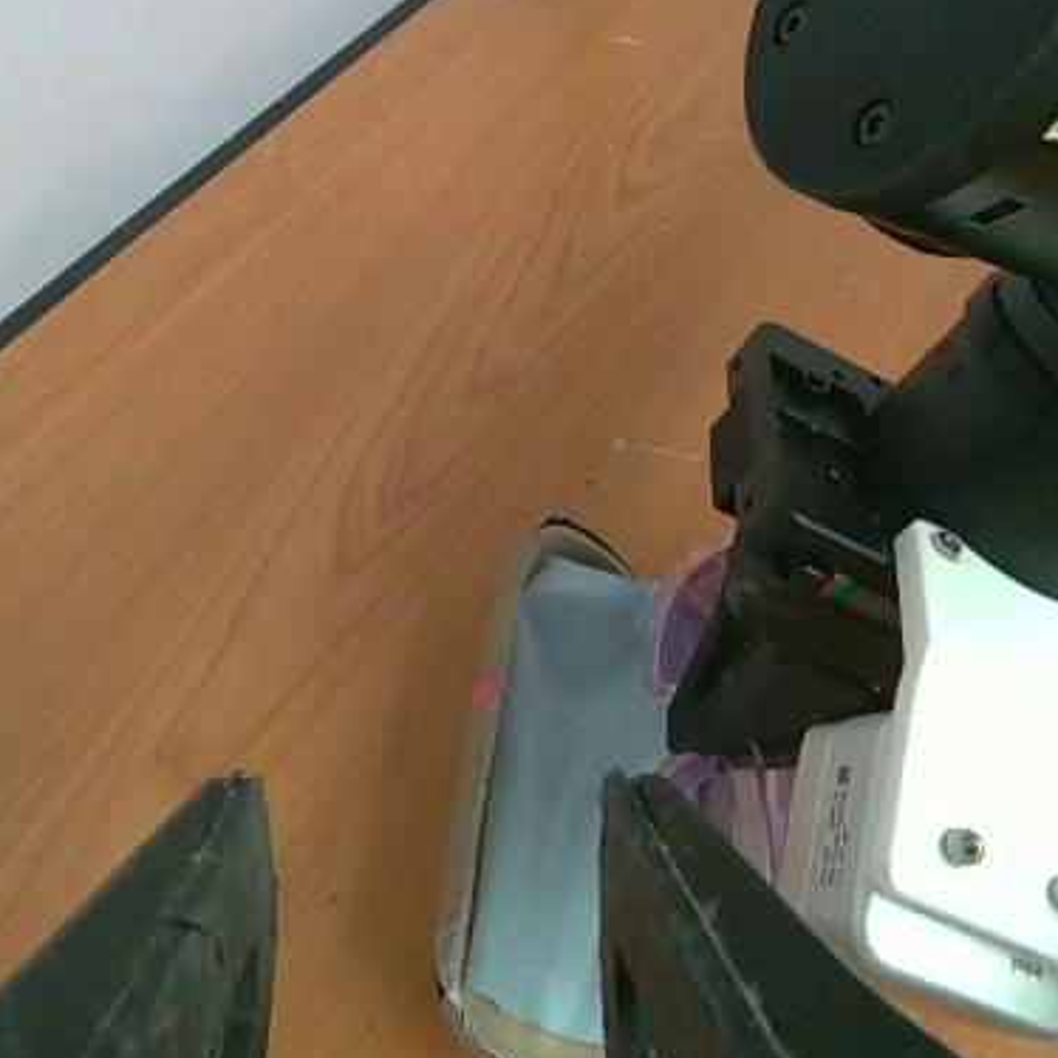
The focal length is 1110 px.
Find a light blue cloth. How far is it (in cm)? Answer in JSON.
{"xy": [581, 714], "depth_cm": 31.3}
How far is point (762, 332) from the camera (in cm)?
23.8
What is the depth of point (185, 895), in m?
0.073
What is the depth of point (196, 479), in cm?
42.6
